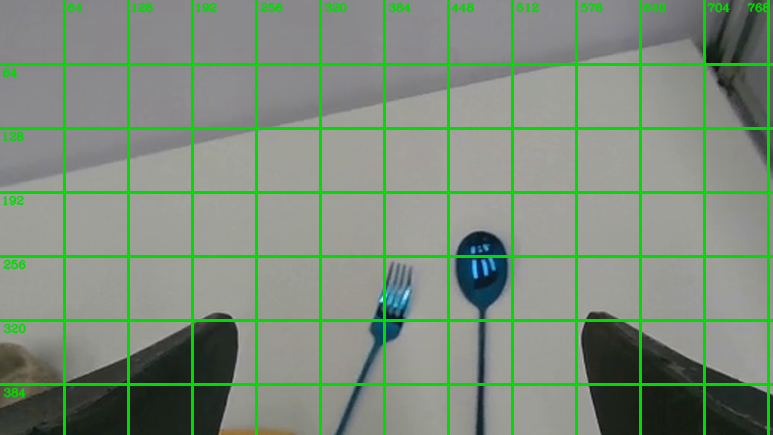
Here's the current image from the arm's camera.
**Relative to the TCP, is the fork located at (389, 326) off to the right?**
No

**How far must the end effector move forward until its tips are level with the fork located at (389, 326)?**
14.8 cm

